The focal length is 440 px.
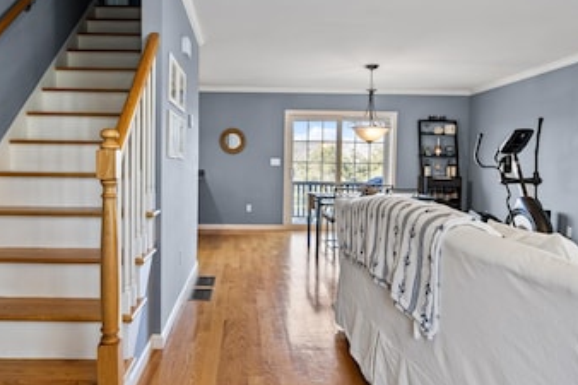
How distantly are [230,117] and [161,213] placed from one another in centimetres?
505

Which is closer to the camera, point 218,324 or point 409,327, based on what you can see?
point 409,327

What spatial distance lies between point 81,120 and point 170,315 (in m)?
1.41

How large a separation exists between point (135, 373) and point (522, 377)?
1.68 metres

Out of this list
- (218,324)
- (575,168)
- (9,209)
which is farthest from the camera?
(575,168)

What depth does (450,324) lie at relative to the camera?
5.04 feet

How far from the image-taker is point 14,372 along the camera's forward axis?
5.69 feet

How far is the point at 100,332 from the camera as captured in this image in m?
1.88

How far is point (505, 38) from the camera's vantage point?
471 centimetres

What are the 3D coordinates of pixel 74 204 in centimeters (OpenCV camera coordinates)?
(-127, 7, 249)

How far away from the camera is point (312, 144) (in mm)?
7702

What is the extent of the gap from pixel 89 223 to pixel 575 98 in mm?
5596

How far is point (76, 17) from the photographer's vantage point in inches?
141

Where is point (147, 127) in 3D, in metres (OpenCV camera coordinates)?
(-0.73, -0.33, 2.19)

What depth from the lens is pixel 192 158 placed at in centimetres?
383

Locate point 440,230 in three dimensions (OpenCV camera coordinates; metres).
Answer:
(0.51, 0.13, 1.62)

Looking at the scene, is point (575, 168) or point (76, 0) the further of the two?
point (575, 168)

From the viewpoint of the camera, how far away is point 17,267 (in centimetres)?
201

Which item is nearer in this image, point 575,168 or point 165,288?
point 165,288

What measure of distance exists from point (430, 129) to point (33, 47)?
21.1 ft

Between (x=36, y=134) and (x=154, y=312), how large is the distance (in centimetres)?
143

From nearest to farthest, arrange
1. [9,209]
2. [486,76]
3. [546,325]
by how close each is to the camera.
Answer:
[546,325] < [9,209] < [486,76]

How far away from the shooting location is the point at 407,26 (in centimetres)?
424
